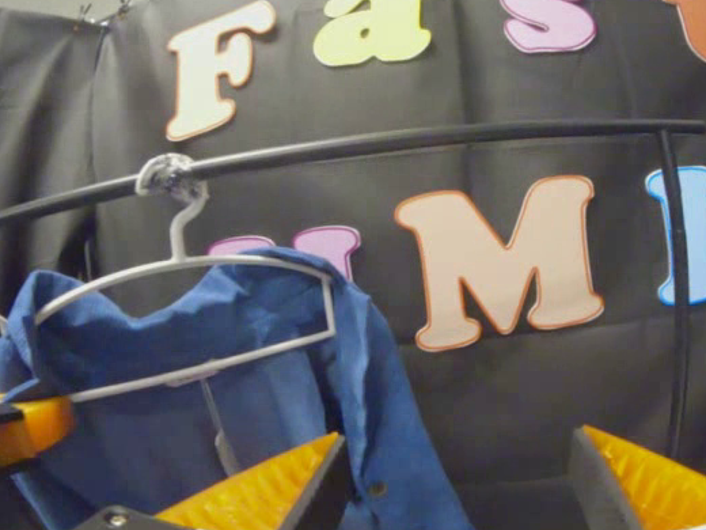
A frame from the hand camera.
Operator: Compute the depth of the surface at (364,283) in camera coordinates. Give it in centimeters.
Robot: 77.3 centimetres
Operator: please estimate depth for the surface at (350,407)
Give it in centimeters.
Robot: 41.1 centimetres
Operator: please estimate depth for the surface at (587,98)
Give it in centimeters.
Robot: 65.3 centimetres
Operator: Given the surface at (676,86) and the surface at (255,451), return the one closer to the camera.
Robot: The surface at (255,451)
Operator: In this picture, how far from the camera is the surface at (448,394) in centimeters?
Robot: 75.5 centimetres
